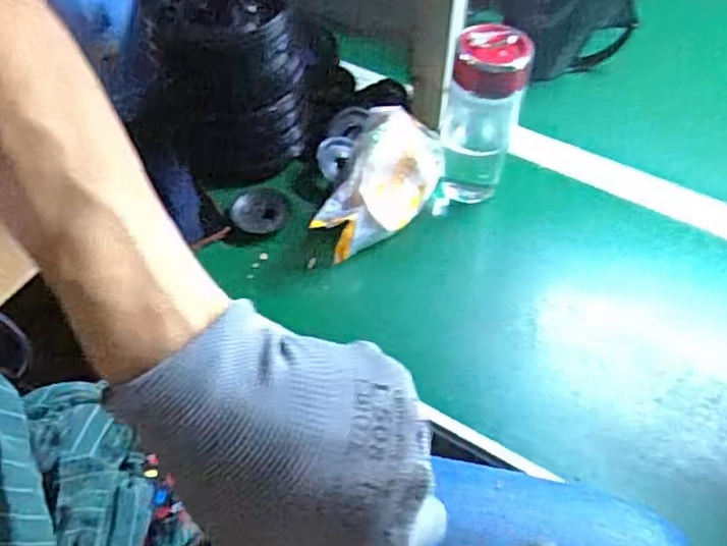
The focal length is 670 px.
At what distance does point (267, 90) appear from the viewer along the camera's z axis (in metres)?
0.637

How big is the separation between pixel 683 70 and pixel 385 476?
33.75 inches

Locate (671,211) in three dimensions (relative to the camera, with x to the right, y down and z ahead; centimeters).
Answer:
(34.4, -6.9, 74.6)

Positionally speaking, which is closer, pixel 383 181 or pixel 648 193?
pixel 383 181

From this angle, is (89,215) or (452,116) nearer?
(89,215)

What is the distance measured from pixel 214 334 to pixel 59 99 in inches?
4.24

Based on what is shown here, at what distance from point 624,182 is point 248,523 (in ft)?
2.121

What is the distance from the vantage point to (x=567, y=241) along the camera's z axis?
68.3 cm

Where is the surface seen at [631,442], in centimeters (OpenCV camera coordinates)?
(22.0, 13.9, 54.8)

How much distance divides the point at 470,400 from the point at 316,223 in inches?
8.22

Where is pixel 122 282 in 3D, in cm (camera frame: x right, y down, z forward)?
(-8.4, 0.3, 23.3)

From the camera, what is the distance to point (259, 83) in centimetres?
62.6

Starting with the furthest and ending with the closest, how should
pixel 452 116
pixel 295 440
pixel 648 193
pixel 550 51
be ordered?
1. pixel 550 51
2. pixel 648 193
3. pixel 452 116
4. pixel 295 440

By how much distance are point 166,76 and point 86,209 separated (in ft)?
1.362

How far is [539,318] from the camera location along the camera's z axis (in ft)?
2.061

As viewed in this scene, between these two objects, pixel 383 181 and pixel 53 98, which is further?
pixel 383 181

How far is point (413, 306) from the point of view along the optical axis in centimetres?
62.4

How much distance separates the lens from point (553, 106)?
0.892 metres

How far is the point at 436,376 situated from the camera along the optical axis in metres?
0.578

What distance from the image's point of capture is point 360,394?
24.6cm

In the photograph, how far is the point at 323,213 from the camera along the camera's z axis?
0.626 m

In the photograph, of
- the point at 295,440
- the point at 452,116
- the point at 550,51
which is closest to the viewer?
the point at 295,440

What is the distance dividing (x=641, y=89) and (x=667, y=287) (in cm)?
37.0
